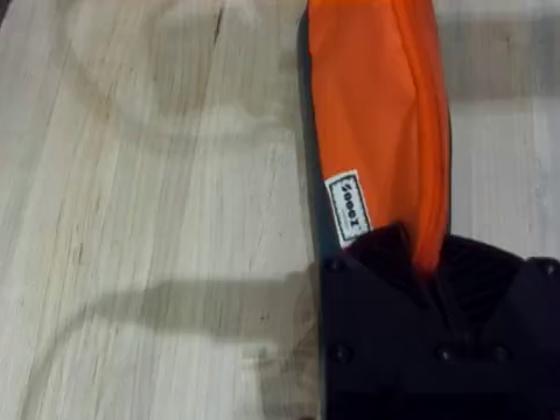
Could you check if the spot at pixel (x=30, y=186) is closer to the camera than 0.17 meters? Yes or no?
No

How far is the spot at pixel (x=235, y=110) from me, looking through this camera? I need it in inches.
About 11.2 inches

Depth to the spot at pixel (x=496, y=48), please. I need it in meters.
About 0.305 meters

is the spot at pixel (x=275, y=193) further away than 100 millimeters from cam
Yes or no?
Yes

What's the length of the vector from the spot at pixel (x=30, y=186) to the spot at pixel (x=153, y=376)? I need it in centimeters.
About 13.6 centimeters

